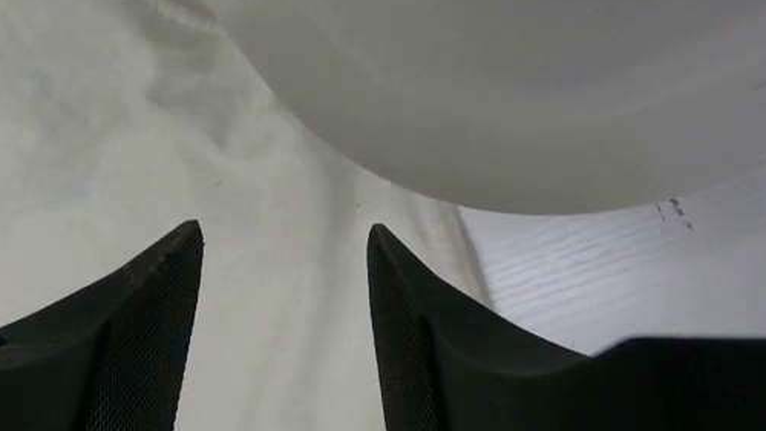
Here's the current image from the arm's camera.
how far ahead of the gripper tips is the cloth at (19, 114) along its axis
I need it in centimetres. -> 9 cm
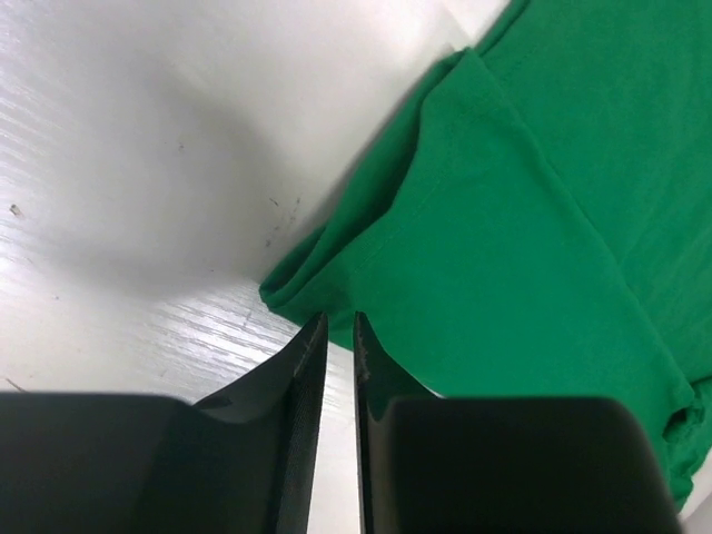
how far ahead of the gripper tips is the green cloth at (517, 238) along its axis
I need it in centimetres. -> 6 cm
